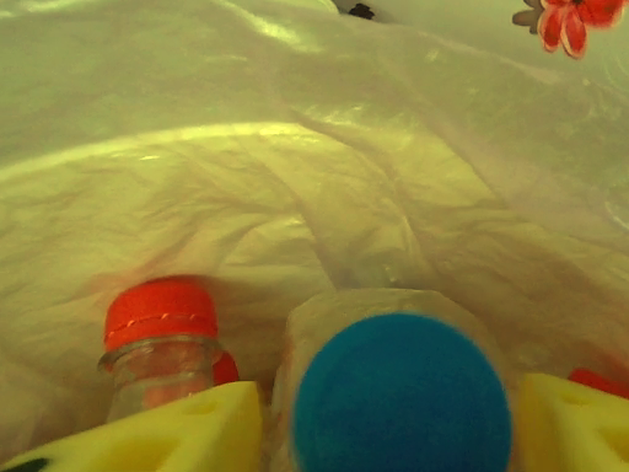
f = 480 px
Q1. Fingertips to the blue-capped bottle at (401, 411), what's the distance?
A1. My estimate: 0.6 inches.

